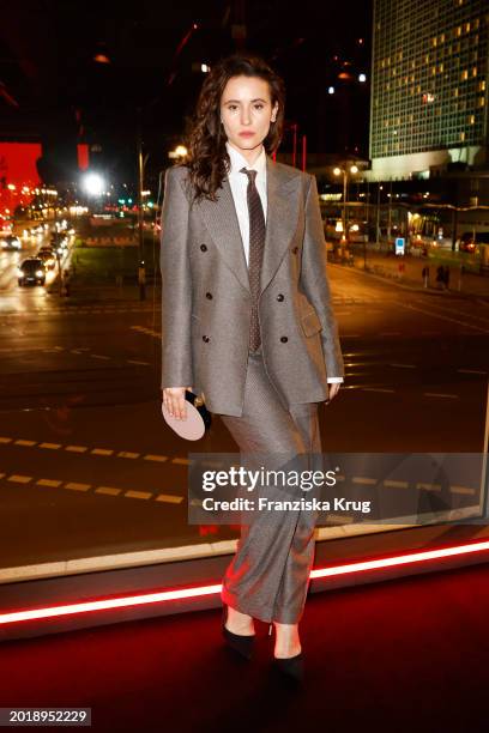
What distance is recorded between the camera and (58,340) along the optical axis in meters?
20.2

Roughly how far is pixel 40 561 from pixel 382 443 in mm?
5404

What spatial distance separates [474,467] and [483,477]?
2781 millimetres

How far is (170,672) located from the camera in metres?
2.77

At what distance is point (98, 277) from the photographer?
4416 cm

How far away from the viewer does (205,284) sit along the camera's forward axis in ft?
8.71

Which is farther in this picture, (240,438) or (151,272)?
(151,272)

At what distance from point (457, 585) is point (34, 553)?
316 centimetres

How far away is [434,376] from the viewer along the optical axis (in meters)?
14.5

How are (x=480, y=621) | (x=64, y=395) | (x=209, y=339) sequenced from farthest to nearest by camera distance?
(x=64, y=395), (x=480, y=621), (x=209, y=339)

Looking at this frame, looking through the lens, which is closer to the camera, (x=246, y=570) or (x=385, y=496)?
(x=246, y=570)

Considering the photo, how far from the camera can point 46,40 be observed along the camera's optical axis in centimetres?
825

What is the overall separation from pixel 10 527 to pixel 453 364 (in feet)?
39.2

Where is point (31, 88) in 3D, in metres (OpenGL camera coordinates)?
(-3.14, 4.11, -11.02)

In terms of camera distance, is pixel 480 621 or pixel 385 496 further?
pixel 385 496

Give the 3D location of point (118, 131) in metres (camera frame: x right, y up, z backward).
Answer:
(-8.34, 15.53, -49.22)

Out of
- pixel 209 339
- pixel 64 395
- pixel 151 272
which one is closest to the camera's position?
pixel 209 339

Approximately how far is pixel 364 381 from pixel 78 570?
11.0 metres

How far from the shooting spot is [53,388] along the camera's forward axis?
13289mm

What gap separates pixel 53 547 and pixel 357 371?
10.3 meters

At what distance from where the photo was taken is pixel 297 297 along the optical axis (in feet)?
8.87

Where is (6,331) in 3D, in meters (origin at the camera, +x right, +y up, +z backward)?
(-6.99, 1.04, -21.92)

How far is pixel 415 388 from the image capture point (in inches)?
522
